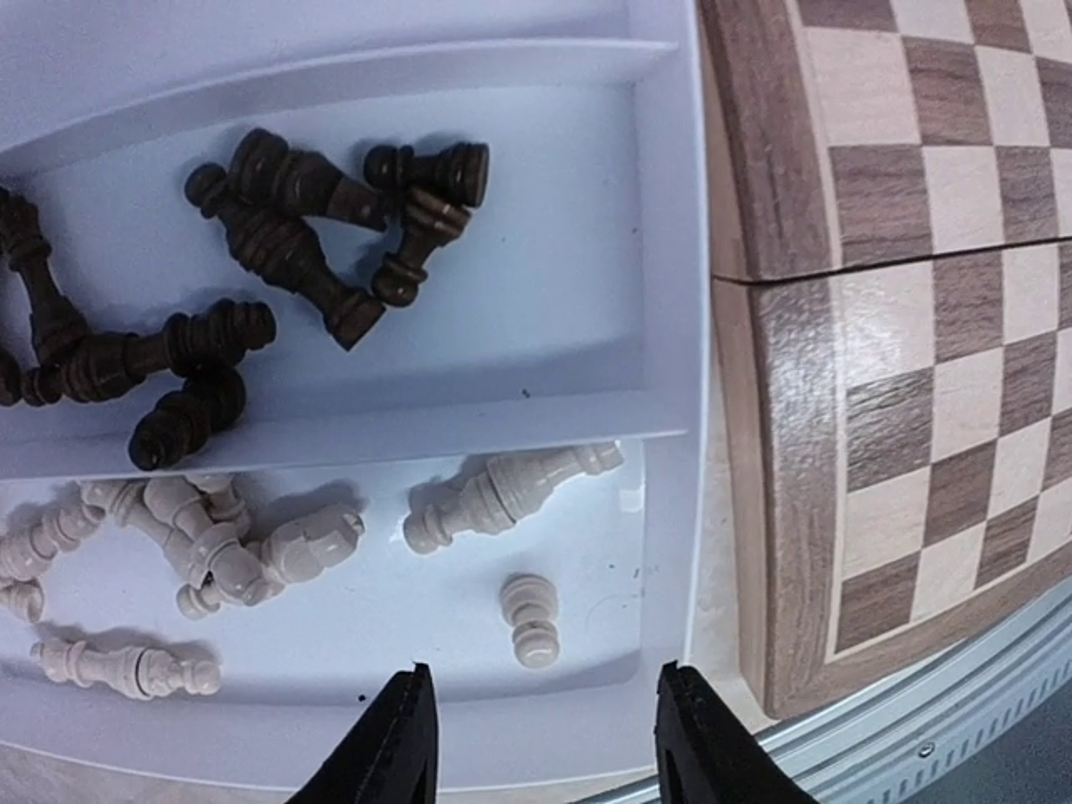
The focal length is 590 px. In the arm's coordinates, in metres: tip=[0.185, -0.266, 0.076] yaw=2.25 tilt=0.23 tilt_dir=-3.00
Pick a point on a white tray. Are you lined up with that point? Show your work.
White tray: at (553, 330)
Going straight down, the gripper lands at: (513, 525)
Gap right in the picture ~ 0.012 m
Gap up in the picture ~ 0.053 m
Picture right, in the arm's axes = (cos(yaw), sin(yaw)) = (cos(2.25), sin(2.25)) = (-0.628, 0.778)
Picture up, in the arm's axes = (-sin(yaw), cos(yaw)) = (-0.778, -0.628)
Move = gap right * picture right + gap up * picture up = 0.012 * (-0.628, 0.778) + 0.053 * (-0.778, -0.628) = (-0.049, -0.024) m
New position = tip + move = (0.185, -0.266) + (-0.049, -0.024) = (0.136, -0.290) m
Distance to move = sqrt((-0.049)**2 + (-0.024)**2) = 0.055 m
Lined up (within 0.02 m)? 0.055 >= 0.02, so no
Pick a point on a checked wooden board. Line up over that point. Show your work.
Checked wooden board: at (891, 134)
Going straight down, the gripper lands at: (513, 525)
Gap right in the picture ~ 0.093 m
Gap up in the picture ~ 0.105 m
Picture right, in the arm's axes = (cos(yaw), sin(yaw)) = (cos(2.25), sin(2.25)) = (-0.628, 0.778)
Picture up, in the arm's axes = (-sin(yaw), cos(yaw)) = (-0.778, -0.628)
Move = gap right * picture right + gap up * picture up = 0.093 * (-0.628, 0.778) + 0.105 * (-0.778, -0.628) = (-0.140, 0.006) m
New position = tip + move = (0.185, -0.266) + (-0.140, 0.006) = (0.045, -0.260) m
Distance to move = sqrt((-0.140)**2 + 0.006**2) = 0.140 m
Lined up before moving (within 0.02 m)? 0.140 >= 0.02, so no
